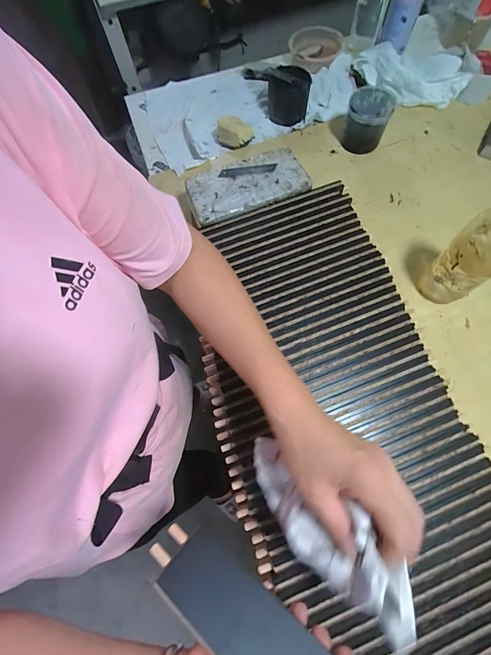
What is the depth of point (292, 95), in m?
0.601
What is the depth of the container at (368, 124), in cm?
59.0
